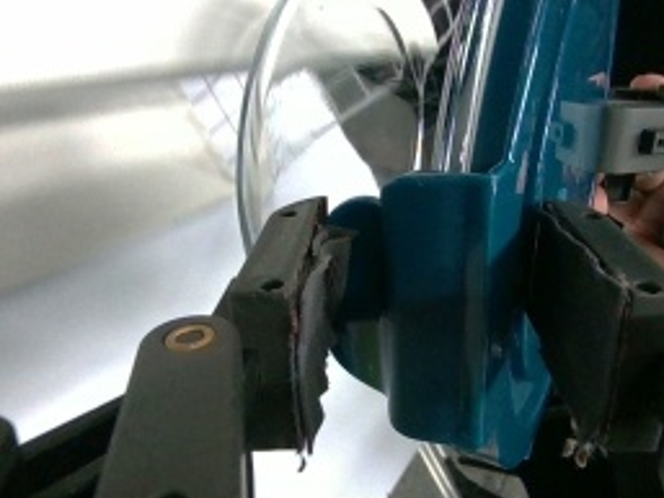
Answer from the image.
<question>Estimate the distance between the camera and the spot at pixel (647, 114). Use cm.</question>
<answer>18.8 cm.</answer>
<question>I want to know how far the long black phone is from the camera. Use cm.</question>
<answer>This photo doesn't show any long black phone.</answer>
